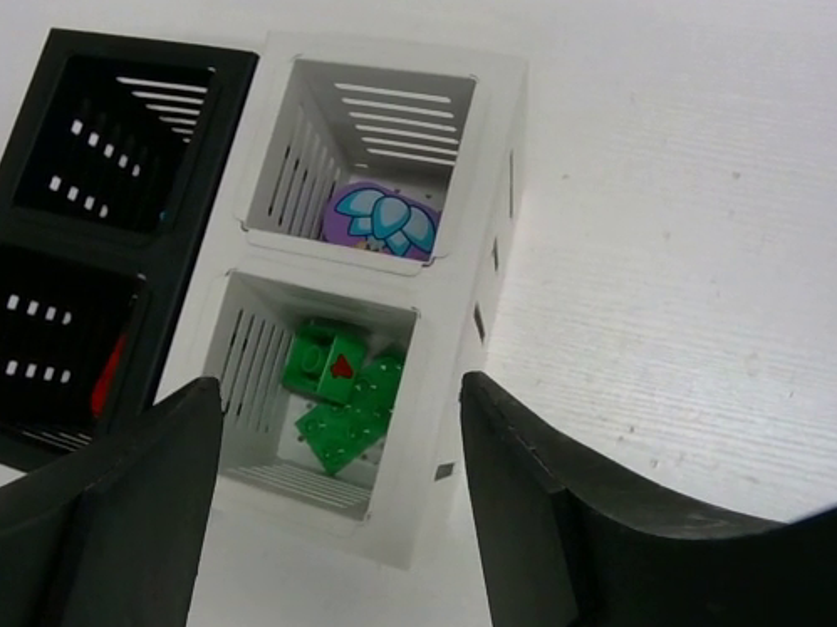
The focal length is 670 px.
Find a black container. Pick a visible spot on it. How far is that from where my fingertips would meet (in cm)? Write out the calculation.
Where the fingertips would meet: at (340, 389), depth: about 14.9 cm
Black container: at (138, 47), depth: about 28.8 cm
Ahead = object depth - fingertip depth = 28.8 - 14.9 = 13.9 cm
Right of the fingertips: about -9.3 cm
Down from the fingertips: about -13.1 cm
Total distance = sqrt(ahead^2 + right^2 + down^2) = sqrt(13.9^2 + (-9.3)^2 + (-13.1)^2) = 21.2 cm
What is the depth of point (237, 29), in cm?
43.9
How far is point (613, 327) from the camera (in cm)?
34.2
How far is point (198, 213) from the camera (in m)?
0.264
